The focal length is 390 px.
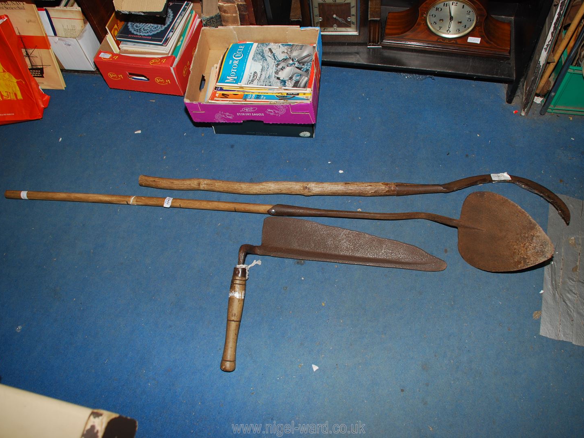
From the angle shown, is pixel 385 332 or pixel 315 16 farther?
pixel 315 16

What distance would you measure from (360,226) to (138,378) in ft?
4.82

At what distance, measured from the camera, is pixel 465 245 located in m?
2.10

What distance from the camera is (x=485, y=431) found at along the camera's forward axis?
5.95ft

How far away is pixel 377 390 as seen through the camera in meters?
1.93

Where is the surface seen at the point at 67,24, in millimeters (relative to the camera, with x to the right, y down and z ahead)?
(-1566, -1356, 2720)

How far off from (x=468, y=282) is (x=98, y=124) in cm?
265

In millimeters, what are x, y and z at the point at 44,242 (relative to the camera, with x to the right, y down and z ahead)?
(-1533, 145, 2424)

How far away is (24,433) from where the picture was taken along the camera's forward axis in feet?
3.68

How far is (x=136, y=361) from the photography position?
208 cm

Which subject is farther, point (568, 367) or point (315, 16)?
point (315, 16)

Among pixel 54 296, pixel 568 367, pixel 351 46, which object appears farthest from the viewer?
pixel 351 46

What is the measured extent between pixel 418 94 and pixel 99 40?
230cm

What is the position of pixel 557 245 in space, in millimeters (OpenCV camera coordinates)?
(1468, 149, 2105)

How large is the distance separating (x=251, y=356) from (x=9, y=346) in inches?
54.0

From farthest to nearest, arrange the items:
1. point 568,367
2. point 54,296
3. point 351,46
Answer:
point 351,46, point 54,296, point 568,367

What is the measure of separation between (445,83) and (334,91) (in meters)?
0.78

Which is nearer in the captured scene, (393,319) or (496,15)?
(393,319)

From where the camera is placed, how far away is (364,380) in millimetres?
1951

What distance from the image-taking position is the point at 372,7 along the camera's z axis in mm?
2633

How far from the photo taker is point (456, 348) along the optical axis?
6.47 feet

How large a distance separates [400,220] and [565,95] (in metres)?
1.32

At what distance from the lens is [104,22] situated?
277 centimetres
